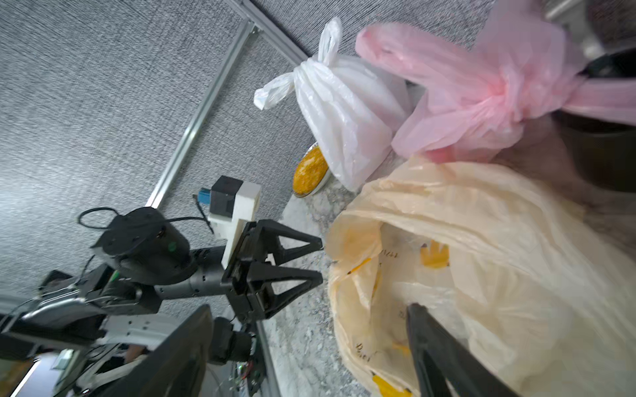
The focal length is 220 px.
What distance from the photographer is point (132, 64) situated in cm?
62.7

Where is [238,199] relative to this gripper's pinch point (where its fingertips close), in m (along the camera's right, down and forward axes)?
(-0.071, -0.044, 0.127)

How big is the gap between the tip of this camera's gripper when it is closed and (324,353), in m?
0.41

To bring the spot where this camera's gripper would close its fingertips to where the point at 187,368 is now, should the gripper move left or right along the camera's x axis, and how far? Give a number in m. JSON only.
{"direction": "left", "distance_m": 0.045}

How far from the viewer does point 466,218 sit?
0.21 m

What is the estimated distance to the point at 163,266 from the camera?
0.24 meters

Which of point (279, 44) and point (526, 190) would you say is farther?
point (279, 44)

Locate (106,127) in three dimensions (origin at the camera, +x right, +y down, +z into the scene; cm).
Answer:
(-58.2, -17.3, 63.5)

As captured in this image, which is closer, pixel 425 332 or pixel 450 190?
pixel 425 332

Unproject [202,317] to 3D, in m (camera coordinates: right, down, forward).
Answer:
(-0.042, 0.046, 0.088)

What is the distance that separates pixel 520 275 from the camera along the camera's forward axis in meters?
0.19

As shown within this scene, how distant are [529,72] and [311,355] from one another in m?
0.51

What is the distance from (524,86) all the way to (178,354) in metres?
0.25

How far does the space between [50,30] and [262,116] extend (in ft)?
1.81

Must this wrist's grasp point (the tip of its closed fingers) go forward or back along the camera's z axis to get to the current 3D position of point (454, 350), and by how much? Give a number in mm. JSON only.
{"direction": "back", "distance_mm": 28}

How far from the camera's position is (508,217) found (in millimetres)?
189

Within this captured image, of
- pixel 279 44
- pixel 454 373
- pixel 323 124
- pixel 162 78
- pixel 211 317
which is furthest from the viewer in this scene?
pixel 279 44

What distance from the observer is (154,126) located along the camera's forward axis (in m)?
0.68

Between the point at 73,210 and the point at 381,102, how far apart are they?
888 millimetres

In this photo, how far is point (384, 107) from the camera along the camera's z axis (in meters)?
0.46

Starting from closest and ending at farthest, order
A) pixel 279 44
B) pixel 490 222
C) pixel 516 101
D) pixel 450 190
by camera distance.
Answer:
1. pixel 516 101
2. pixel 490 222
3. pixel 450 190
4. pixel 279 44

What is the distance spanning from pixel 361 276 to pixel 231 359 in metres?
0.46

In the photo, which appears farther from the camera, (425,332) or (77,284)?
(77,284)

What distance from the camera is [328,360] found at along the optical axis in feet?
1.35

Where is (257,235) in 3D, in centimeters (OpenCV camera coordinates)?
(-6.5, 4.9, 27.3)

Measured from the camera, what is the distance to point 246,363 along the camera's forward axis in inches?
23.60

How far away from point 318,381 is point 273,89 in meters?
0.54
